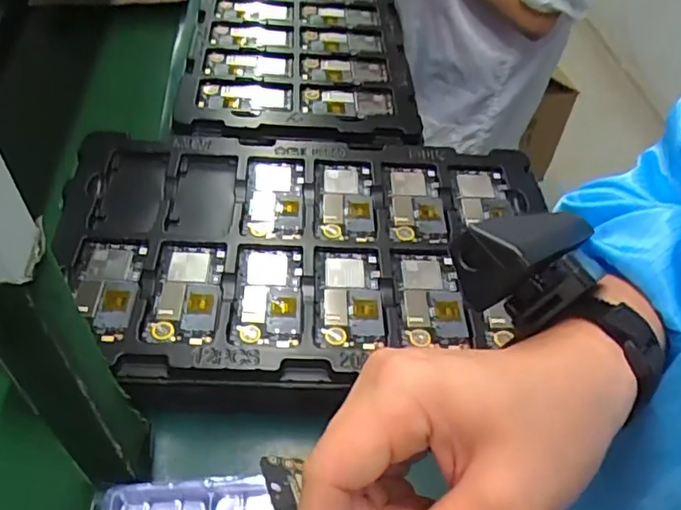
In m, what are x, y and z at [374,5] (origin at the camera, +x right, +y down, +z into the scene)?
(0.061, -0.447, 1.028)

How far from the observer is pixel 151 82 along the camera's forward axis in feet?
3.585

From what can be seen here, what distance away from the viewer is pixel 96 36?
100.8 centimetres

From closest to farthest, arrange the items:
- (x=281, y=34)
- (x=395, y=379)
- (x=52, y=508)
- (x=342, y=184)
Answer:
(x=395, y=379) → (x=52, y=508) → (x=342, y=184) → (x=281, y=34)

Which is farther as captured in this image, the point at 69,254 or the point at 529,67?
the point at 529,67

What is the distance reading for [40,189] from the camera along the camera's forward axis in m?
1.269

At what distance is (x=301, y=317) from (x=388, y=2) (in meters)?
0.682

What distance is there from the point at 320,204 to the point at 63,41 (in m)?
0.692

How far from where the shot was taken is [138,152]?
700 mm

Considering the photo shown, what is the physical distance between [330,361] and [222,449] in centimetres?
15.0

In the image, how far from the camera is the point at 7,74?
110.5cm

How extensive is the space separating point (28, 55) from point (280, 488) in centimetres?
113.9

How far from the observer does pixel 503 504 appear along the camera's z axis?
0.168 metres

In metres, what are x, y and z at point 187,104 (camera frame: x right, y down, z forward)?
(-0.206, -0.203, 0.760)

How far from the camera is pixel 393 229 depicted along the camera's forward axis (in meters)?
0.666

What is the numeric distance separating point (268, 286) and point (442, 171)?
0.288 metres

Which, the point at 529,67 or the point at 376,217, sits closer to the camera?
the point at 376,217

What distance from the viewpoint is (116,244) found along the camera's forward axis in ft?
2.007

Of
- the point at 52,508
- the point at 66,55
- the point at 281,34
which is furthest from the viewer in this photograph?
the point at 66,55

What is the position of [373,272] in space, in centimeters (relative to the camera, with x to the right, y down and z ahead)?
(3.6, 1.9, 62.4)

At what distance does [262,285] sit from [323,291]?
0.212ft

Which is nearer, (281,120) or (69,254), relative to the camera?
(69,254)

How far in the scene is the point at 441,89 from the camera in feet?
3.071
